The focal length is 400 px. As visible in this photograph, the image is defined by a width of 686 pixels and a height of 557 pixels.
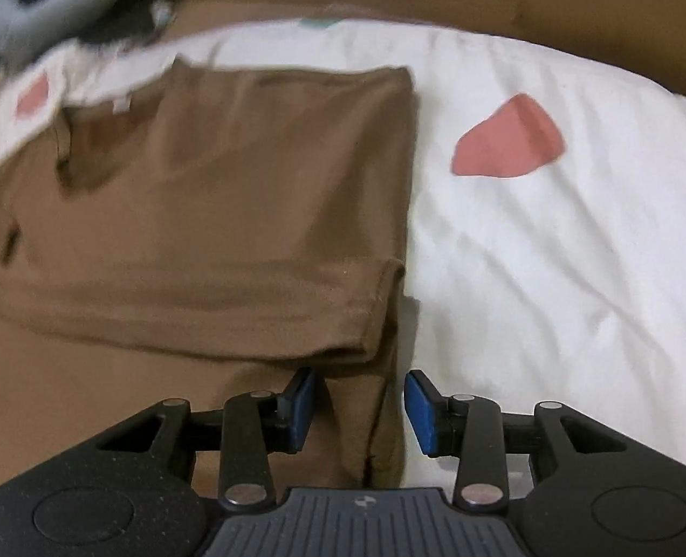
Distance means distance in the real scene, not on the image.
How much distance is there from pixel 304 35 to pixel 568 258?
11.02 inches

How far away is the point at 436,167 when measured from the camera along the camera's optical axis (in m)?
0.21

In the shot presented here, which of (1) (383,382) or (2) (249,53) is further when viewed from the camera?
(2) (249,53)

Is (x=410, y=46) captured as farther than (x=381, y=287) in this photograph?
Yes

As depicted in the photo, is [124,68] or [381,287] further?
[124,68]

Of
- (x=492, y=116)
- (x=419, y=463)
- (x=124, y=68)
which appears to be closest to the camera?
(x=419, y=463)

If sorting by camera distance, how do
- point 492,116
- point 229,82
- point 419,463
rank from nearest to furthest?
point 419,463 → point 492,116 → point 229,82

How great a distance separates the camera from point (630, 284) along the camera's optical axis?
147 mm

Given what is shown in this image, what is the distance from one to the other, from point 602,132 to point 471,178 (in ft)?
0.28

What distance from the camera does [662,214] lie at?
149mm

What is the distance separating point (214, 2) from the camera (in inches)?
17.87

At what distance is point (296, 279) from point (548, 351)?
0.11 meters

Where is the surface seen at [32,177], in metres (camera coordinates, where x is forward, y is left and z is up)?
(0.316, 0.330, 0.107)

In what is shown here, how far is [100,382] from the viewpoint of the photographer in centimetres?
16.7

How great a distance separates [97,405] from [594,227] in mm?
258

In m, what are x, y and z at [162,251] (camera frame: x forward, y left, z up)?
(0.220, 0.107, 0.016)

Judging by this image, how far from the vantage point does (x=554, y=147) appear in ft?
0.62

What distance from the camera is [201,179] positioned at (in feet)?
0.77

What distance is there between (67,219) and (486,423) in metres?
0.33

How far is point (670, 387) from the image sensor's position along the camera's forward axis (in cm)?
12.0

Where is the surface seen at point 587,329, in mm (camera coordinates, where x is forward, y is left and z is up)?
(147, -104, -22)

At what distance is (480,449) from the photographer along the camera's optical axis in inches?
2.72

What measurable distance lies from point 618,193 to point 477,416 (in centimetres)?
15.5
